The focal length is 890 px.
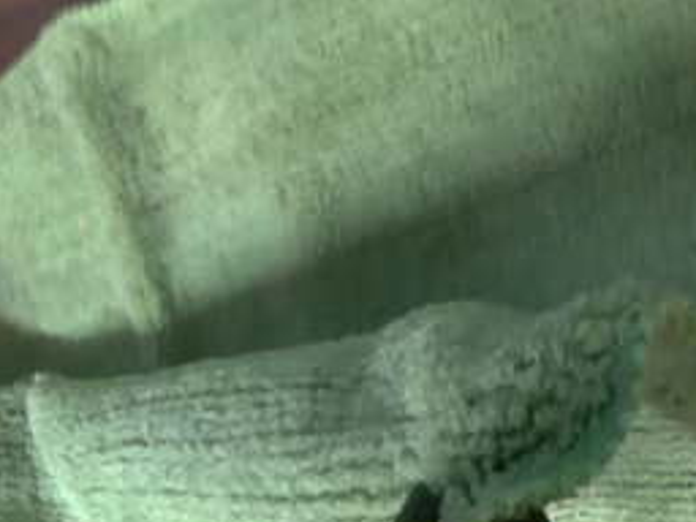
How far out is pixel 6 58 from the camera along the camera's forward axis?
25.8 cm

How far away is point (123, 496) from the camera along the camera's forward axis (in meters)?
0.19

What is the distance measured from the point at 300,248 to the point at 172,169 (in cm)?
4.0

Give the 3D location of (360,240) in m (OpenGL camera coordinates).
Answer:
(0.003, 0.004, -0.186)

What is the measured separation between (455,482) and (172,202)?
0.468 feet

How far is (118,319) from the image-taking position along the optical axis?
0.23m

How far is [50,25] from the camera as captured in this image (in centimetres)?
24.3

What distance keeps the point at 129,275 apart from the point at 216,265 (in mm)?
27

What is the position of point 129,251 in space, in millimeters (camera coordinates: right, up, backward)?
(-52, 3, -225)

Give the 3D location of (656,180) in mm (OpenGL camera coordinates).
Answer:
(53, 14, -145)

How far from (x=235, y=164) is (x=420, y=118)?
0.05 metres

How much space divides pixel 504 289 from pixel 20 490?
128 millimetres

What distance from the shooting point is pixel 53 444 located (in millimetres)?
210

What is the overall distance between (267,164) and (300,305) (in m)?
0.03

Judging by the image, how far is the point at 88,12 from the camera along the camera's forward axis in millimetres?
221

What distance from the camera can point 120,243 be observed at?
8.90 inches

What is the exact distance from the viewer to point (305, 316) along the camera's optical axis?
199mm

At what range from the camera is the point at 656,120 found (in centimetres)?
14.3
